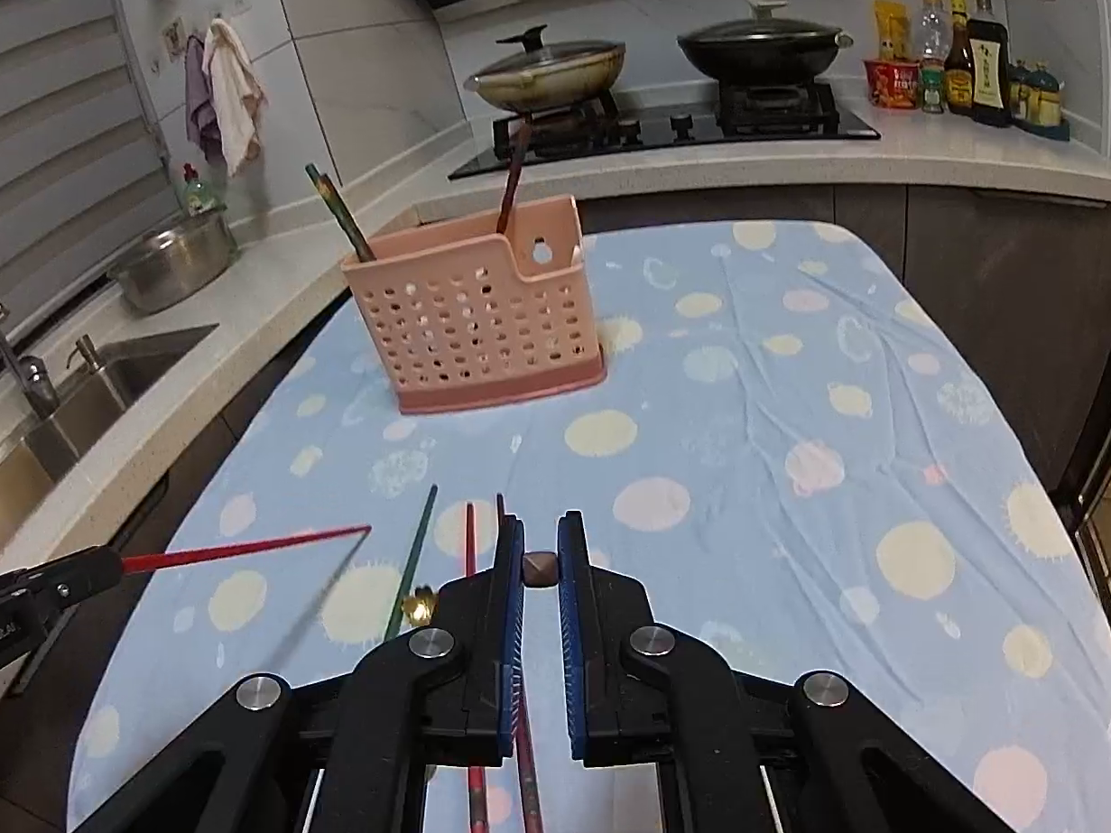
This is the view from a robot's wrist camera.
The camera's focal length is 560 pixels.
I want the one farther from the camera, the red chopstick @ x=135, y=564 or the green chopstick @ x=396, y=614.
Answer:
green chopstick
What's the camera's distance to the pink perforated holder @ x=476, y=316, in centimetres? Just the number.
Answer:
42
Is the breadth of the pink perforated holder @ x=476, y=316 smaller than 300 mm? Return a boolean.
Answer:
True
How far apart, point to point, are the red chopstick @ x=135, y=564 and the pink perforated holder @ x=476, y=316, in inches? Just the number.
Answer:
12
